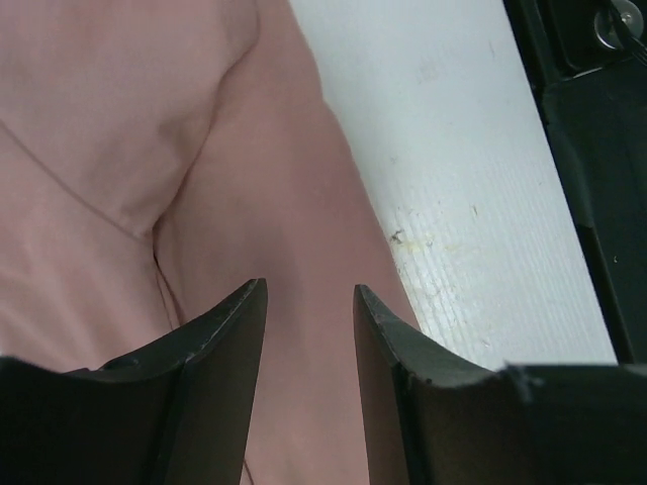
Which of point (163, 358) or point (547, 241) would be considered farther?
point (547, 241)

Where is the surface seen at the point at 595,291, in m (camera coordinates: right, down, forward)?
(0.168, 0.027, 0.241)

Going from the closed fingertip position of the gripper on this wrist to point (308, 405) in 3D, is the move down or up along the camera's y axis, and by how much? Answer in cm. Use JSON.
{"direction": "down", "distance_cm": 7.4}

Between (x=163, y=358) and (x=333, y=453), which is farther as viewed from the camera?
(x=333, y=453)

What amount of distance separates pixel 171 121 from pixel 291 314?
0.128m

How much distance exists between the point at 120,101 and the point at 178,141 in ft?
0.131

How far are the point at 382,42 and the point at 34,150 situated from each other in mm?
208

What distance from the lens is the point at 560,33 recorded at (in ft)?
0.756

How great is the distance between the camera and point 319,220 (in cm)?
22.8

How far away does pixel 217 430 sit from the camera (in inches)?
3.45

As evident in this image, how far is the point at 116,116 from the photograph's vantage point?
0.729 ft

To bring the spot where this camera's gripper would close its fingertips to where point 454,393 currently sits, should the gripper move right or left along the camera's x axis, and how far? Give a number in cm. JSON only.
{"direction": "right", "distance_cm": 1.9}

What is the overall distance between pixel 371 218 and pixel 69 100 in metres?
0.184

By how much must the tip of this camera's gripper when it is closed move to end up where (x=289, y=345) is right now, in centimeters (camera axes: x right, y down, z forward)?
(-1.3, 3.9, 7.7)

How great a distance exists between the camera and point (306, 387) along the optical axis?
22.8 cm

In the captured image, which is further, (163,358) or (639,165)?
(639,165)

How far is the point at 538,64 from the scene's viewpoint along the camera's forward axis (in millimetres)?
236

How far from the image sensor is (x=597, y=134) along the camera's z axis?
0.781ft

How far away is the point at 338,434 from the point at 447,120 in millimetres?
195

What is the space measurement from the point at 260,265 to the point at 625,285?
8.74 inches

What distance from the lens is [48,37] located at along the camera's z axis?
221 millimetres

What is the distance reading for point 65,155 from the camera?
0.726ft

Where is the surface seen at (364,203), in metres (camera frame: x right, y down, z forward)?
(0.025, -0.025, 0.229)

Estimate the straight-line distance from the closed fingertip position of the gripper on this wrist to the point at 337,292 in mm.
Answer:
80

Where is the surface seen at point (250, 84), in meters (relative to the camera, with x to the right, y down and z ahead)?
(-0.041, -0.093, 0.226)
